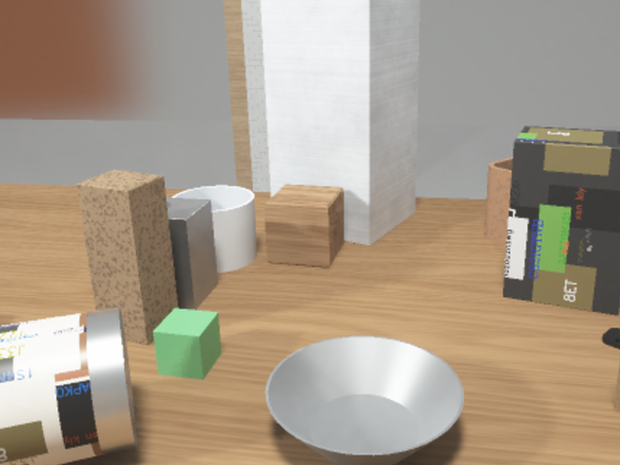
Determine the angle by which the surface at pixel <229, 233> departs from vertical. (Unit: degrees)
1
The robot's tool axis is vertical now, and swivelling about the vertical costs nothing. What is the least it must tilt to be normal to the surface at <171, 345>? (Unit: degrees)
90
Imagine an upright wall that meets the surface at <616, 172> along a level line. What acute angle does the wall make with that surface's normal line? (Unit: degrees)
90
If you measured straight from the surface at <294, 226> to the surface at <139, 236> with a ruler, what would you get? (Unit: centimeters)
15.1
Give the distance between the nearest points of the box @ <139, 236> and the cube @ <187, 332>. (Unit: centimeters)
2.1
